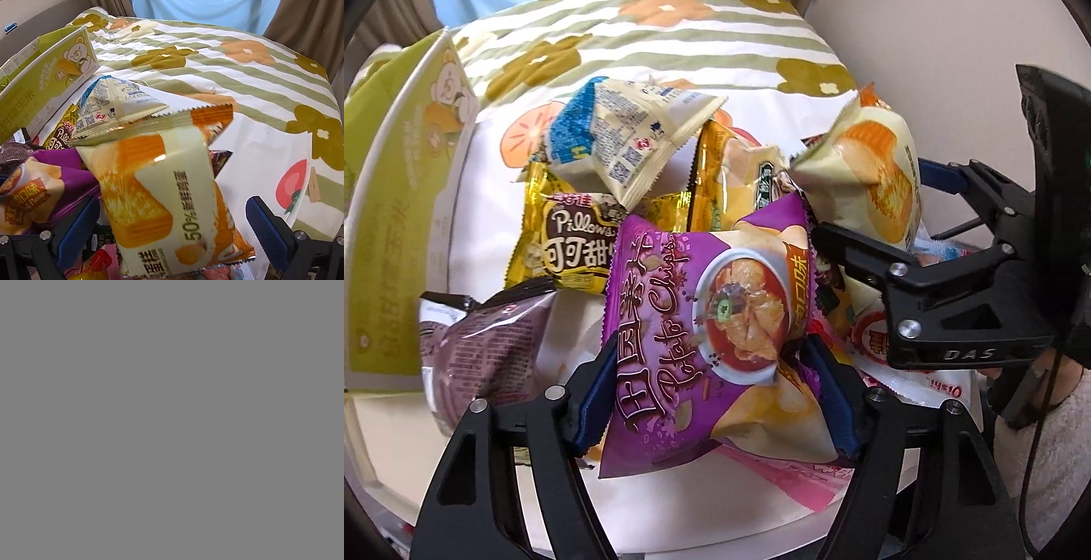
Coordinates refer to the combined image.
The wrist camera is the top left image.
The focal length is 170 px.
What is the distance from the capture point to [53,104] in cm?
27.0

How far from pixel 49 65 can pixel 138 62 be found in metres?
0.50

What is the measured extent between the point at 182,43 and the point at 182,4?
0.63m

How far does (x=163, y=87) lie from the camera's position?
54.5cm

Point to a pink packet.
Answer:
(97,277)

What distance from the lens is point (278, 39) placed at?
0.81 m

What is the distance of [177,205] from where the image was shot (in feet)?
0.25

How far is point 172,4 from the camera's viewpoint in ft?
3.47

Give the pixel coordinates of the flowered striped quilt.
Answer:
[227,68]

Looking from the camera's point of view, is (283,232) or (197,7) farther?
(197,7)

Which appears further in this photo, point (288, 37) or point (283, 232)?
point (288, 37)

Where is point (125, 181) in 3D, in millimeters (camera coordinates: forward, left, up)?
(75, 21, -18)

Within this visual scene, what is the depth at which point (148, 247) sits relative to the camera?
0.07m

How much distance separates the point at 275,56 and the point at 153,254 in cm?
90.3

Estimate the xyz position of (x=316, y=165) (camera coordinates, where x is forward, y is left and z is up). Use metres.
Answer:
(0.341, -0.386, -0.062)

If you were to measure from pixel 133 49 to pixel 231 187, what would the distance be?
83.0 centimetres

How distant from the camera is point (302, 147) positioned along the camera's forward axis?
187 mm

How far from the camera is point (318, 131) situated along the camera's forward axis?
1.319ft
